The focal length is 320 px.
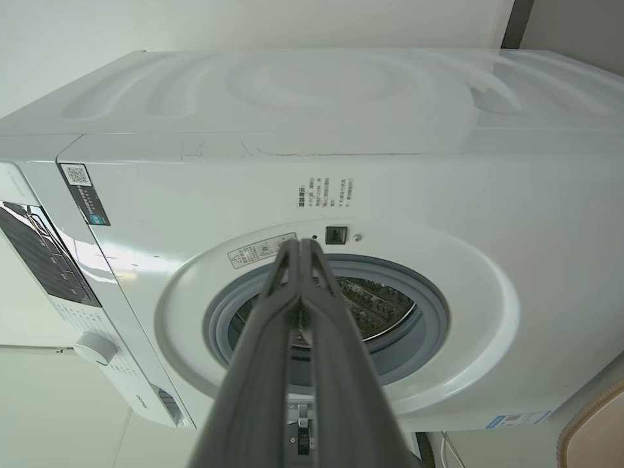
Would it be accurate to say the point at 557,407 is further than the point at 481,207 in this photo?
Yes

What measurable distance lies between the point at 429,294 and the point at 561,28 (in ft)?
2.10

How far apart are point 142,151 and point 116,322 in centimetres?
25.3

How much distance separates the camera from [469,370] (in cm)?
52.1

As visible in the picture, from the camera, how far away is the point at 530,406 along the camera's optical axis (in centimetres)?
59.8

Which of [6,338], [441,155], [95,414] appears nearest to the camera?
[441,155]

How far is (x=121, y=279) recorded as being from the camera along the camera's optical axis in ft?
1.14

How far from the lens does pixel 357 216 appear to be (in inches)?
11.79

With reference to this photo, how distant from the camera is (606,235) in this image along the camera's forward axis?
0.33 m

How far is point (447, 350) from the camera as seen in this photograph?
49.6 cm

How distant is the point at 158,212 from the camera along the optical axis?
288 mm

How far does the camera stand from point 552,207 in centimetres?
30.3

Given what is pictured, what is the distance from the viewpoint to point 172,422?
0.60 meters

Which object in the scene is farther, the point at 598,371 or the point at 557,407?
the point at 557,407

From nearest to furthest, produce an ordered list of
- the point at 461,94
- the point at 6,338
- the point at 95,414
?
the point at 461,94, the point at 95,414, the point at 6,338

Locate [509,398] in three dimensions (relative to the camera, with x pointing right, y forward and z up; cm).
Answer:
(34.4, 56.8, -28.8)

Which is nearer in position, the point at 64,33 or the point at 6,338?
the point at 64,33

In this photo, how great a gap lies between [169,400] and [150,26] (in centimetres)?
77.4

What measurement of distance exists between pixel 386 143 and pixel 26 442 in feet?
5.38

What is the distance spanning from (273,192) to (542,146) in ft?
0.77

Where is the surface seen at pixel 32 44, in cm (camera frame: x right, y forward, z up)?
(-64.7, 67.9, 43.9)

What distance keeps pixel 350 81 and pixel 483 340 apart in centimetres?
41.8

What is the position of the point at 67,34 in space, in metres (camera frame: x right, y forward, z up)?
(-0.553, 0.675, 0.453)
